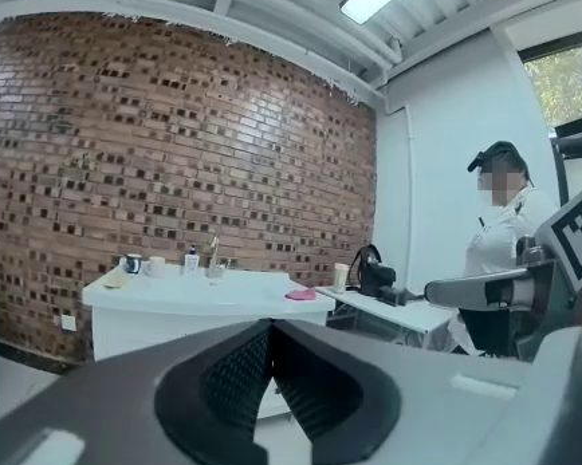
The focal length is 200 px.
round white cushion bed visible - No.
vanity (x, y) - (179, 302)
